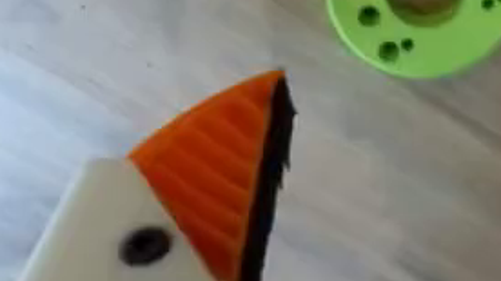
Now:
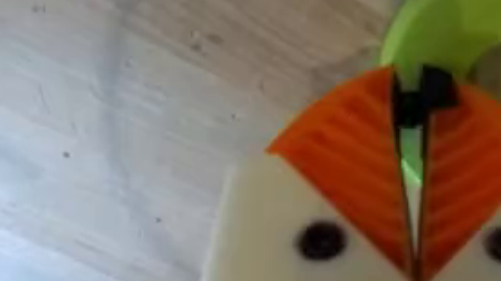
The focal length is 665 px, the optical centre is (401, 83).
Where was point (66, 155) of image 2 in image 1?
[82, 7]
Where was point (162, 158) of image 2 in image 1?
[158, 16]
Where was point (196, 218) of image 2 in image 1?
[179, 66]
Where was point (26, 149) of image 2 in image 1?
out of view
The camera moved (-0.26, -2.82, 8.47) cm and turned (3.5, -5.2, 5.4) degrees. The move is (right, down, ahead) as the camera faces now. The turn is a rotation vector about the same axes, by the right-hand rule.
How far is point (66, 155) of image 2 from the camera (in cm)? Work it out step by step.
Same point in image 1: (82, 7)
Lens distortion: small
Without the rotation = (82, 7) rotated by (-3.5, 5.2, -5.4) degrees = (151, 76)
Parallax in x = 151 - 66 = 85 px
Pixels from centre = 151 - 401 = -250 px
Depth = (focal length · move right - pixels from centre · move ahead) / parallax = (665 · (-0.26) - (-250) · 8.47) / 85 = (-172.9 - (-2117.5)) / 85 = 1944.6 / 85 = 22.9 cm
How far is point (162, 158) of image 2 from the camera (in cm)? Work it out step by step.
Same point in image 1: (158, 16)
Lens distortion: small
Without the rotation = (158, 16) rotated by (-3.5, 5.2, -5.4) degrees = (222, 78)
Parallax in y = 78 - 158 = -80 px
Pixels from centre = 78 - 83 = -5 px
Depth = (focal length · move down - pixels from centre · move ahead) / parallax = (665 · (-2.82) - (-5) · 8.47) / (-80) = (-1875.3 - (-42.35)) / (-80) = -1832.95 / (-80) = 22.9 cm
